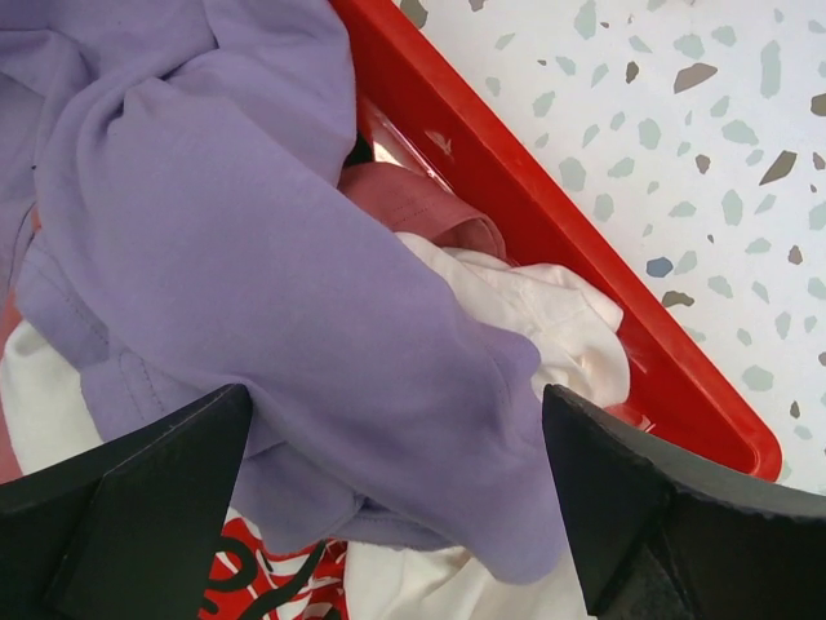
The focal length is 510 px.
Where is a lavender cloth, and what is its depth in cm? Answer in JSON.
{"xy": [199, 261], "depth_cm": 16.1}
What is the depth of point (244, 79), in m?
0.22
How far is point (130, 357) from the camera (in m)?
0.16
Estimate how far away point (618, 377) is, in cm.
23.3
